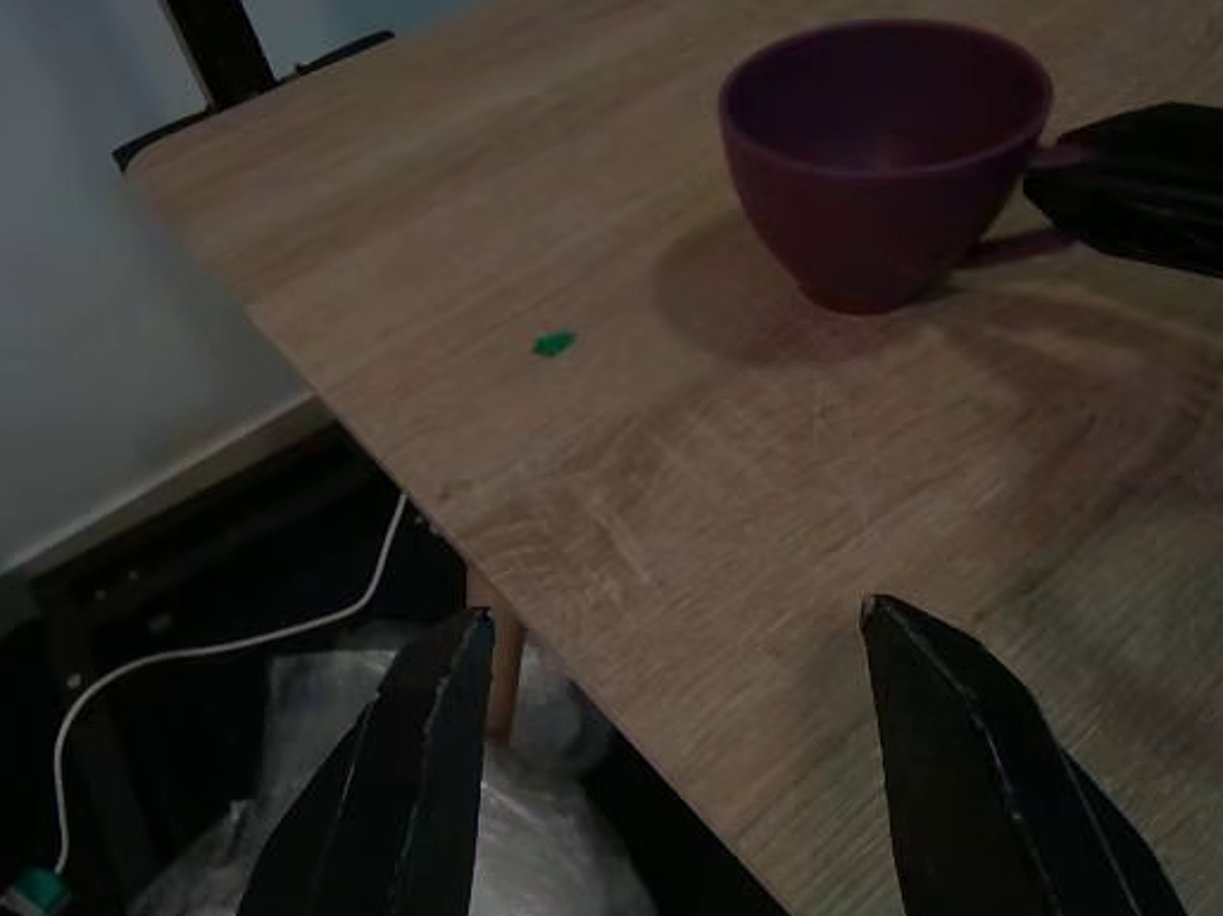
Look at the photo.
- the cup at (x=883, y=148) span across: 10 cm.
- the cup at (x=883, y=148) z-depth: 34 cm.
